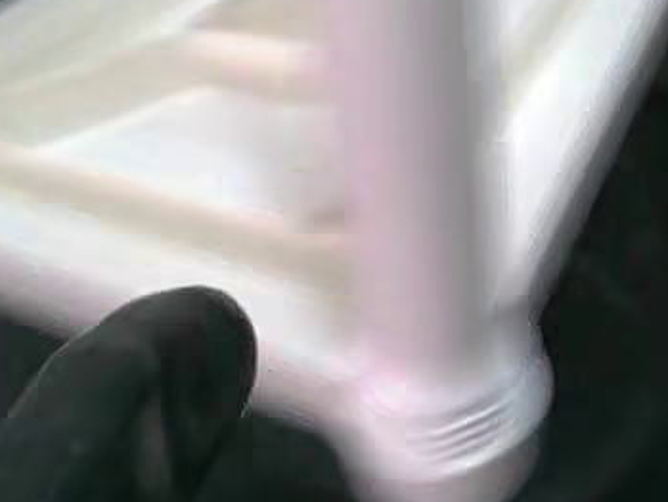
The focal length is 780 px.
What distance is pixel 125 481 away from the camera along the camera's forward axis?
6.8 cm

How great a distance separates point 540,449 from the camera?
0.223 meters

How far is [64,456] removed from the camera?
63mm

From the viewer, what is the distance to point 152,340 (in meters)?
0.079

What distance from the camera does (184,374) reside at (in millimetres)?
82

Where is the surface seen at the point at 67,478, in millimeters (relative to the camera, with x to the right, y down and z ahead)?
(-20, 17, 62)

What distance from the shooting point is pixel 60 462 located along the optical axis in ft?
0.205

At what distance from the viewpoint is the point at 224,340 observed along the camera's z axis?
95 millimetres

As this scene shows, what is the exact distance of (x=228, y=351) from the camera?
96 mm

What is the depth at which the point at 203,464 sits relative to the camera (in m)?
0.090
